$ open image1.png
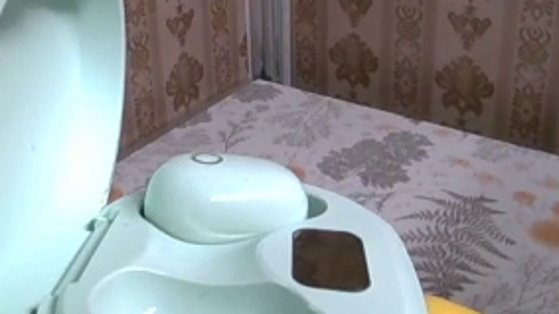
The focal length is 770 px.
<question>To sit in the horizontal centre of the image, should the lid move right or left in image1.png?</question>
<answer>right</answer>
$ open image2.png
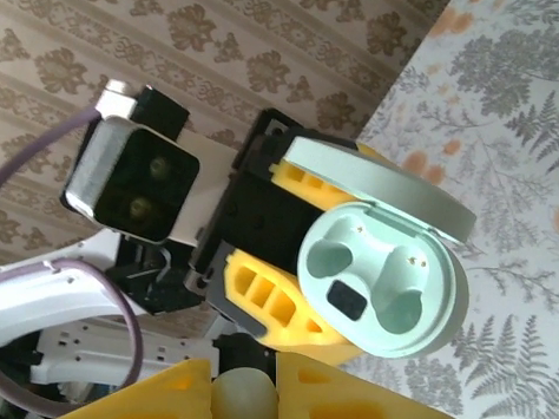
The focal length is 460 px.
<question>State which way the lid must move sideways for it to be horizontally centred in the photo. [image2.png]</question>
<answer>left</answer>
